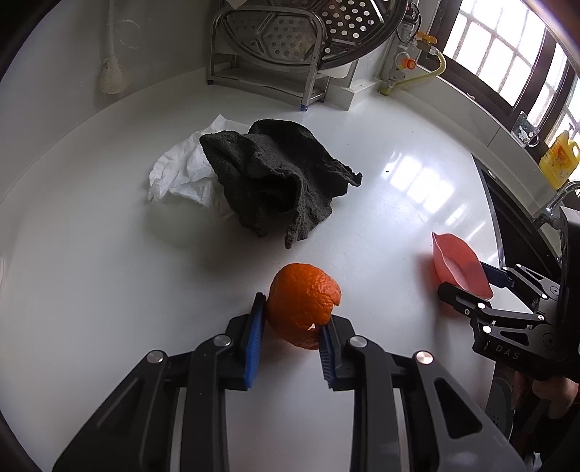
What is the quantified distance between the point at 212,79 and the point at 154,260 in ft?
1.24

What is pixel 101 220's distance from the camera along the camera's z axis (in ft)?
0.48

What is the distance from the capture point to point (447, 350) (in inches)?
5.40

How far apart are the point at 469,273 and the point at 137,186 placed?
1.145 feet

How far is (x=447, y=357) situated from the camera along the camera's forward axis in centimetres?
13.4

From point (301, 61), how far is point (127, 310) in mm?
362

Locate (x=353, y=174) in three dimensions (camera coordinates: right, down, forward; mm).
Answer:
(60, -64, 195)

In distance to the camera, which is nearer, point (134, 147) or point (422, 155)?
point (134, 147)

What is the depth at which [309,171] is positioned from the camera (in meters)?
0.20

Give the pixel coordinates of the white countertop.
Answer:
(91, 283)

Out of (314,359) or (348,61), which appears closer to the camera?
(314,359)

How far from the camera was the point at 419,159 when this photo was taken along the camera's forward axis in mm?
297

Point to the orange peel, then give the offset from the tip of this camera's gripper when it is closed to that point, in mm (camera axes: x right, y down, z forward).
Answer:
(303,305), offset (6, -8, -36)

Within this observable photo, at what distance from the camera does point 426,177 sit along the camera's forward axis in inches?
10.61

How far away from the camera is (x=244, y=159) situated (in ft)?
0.45

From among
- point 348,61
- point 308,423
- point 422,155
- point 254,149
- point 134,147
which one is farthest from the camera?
point 422,155

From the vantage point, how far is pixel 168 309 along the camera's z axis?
124mm

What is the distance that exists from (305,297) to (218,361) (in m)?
0.05

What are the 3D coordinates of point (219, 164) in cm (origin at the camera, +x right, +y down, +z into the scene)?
(-4.6, -5.1, 13.3)
